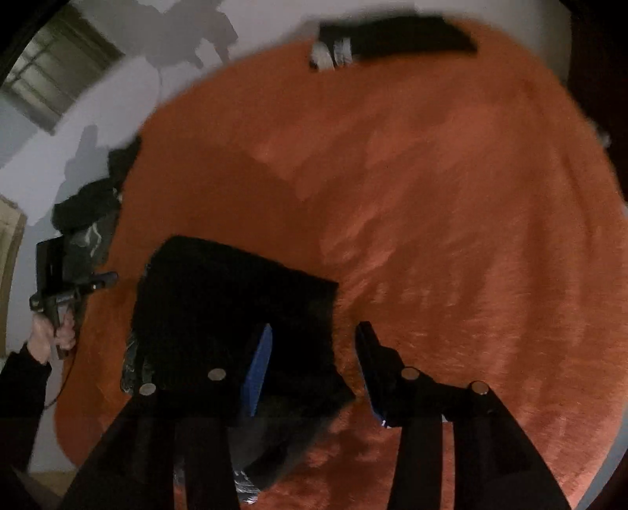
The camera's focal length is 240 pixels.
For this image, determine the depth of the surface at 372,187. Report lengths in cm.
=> 22.3
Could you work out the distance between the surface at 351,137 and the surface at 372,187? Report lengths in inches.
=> 3.3
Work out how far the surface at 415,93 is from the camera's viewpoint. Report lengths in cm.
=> 23.7
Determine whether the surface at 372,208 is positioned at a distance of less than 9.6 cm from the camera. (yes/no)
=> No
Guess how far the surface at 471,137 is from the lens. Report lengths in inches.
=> 7.5
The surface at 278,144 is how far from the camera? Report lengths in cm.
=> 30.7
